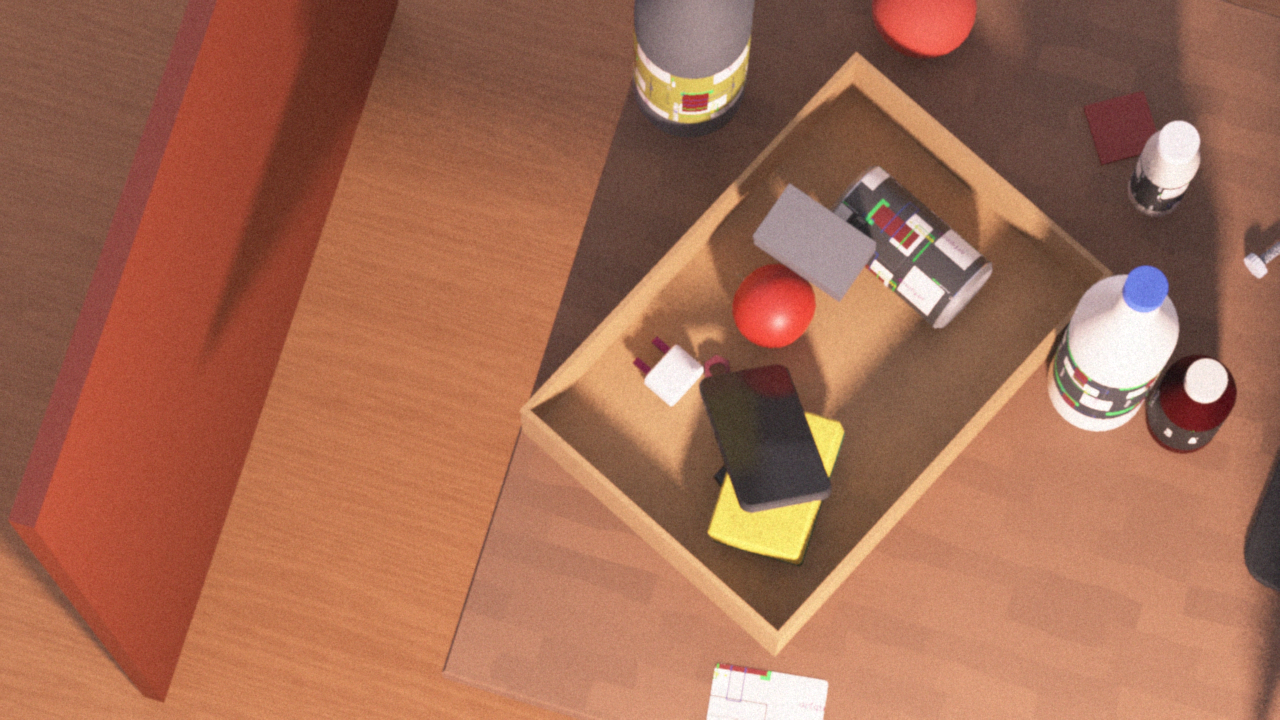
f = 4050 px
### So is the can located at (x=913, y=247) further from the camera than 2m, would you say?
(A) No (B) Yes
(B) Yes

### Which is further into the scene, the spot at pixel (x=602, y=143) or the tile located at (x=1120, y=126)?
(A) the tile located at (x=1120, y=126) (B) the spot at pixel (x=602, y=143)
(B) the spot at pixel (x=602, y=143)

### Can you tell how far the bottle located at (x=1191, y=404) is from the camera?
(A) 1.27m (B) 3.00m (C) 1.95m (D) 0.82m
(B) 3.00m

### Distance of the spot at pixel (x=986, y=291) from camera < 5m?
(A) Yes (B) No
(A) Yes

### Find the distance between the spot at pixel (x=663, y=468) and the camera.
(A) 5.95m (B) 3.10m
(B) 3.10m

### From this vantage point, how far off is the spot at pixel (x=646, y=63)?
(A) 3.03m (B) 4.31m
(A) 3.03m

